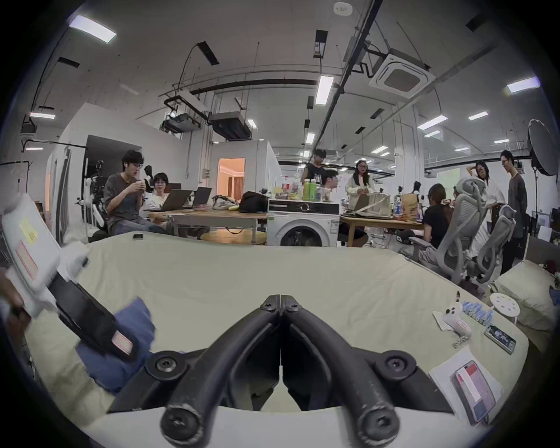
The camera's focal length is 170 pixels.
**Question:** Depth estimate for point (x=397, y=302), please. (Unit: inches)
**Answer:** approximately 15.3 in

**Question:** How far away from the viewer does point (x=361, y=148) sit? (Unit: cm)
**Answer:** approximately 739.7 cm

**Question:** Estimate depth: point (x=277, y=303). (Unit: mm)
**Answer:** approximately 97 mm

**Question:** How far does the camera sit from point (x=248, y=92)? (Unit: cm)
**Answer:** approximately 496.4 cm

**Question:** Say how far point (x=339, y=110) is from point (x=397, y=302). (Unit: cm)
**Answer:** approximately 801.5 cm

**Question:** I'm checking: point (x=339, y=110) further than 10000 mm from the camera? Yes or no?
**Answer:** no

